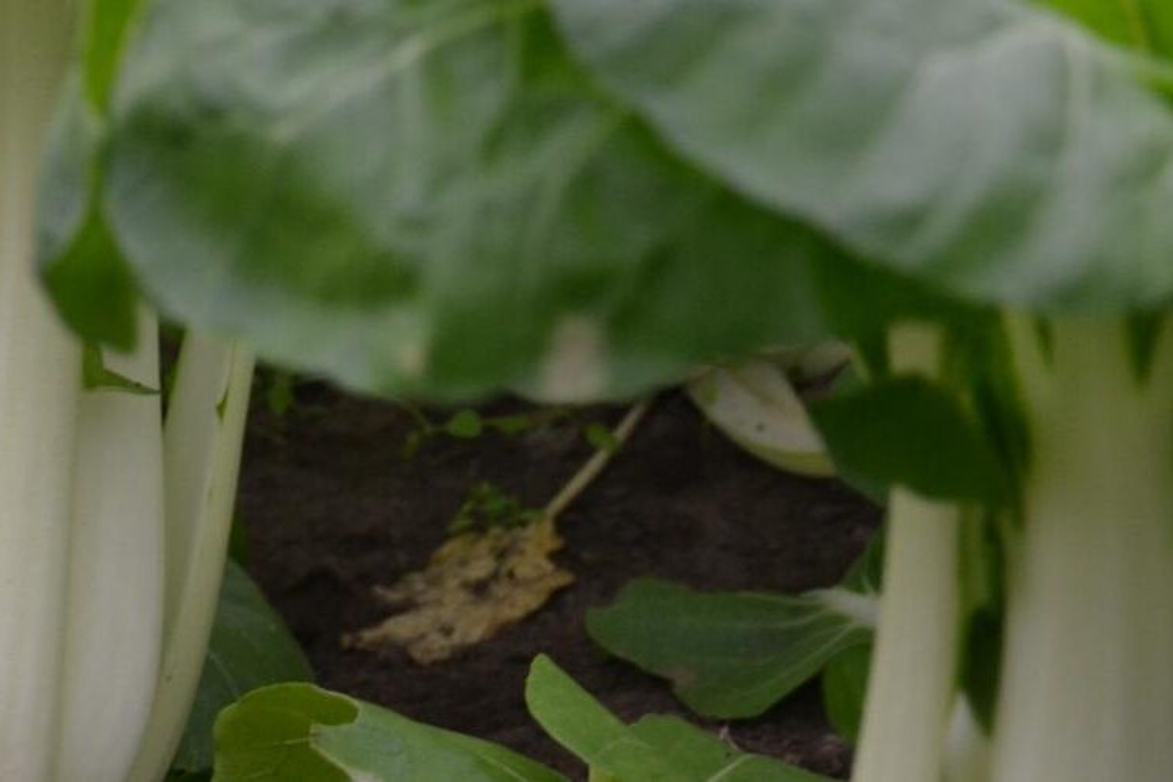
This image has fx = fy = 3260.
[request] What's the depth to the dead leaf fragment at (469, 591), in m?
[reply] Approximately 0.835 m.
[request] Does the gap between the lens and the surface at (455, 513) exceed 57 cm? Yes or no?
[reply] Yes.
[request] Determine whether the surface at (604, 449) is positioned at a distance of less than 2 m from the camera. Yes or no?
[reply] Yes.
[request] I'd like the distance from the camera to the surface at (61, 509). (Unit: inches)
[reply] Approximately 26.0 in.
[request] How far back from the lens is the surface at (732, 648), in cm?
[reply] Approximately 77.0 cm.
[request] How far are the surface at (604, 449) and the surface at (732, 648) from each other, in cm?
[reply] Approximately 12.4 cm.
